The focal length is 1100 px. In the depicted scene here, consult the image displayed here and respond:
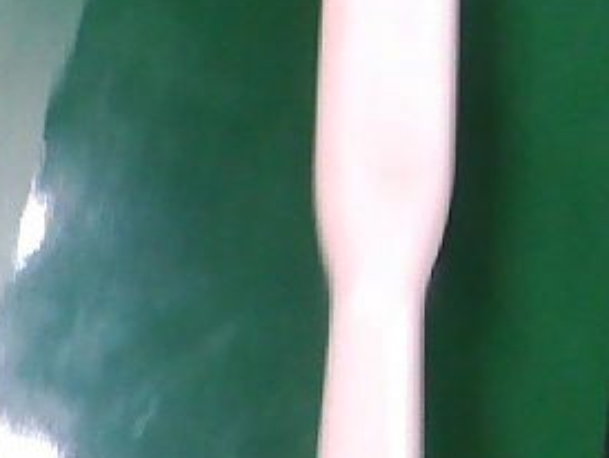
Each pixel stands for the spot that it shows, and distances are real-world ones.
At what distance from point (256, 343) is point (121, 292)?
46 mm

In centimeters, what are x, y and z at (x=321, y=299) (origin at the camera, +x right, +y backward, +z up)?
(0.5, -34.2, -2.2)

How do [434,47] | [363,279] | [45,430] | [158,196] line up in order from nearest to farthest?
[363,279] → [434,47] → [45,430] → [158,196]

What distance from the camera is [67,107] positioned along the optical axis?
1.205 feet

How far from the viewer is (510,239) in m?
0.35

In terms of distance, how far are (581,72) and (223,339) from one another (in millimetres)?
149

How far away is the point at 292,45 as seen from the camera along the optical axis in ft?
1.22

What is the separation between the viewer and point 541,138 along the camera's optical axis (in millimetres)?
359

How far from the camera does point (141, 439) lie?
32.9 centimetres

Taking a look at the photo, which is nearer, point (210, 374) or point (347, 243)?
point (347, 243)

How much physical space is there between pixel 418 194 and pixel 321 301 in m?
0.07

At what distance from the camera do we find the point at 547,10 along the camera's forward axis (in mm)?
376

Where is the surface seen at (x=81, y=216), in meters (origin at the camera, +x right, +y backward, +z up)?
(-0.072, -0.354, 0.004)

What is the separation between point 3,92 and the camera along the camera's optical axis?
0.37m

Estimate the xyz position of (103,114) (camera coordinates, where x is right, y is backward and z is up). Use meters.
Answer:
(-0.067, -0.366, 0.039)

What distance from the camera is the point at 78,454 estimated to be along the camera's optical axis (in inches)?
12.93

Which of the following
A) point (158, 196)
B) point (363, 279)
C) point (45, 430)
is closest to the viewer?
point (363, 279)

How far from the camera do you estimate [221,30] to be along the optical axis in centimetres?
37.5

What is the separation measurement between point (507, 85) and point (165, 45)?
0.384 ft

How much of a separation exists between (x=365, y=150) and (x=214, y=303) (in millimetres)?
78

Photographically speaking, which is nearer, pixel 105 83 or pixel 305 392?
pixel 305 392

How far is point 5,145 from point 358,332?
0.15 metres

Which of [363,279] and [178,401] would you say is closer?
[363,279]
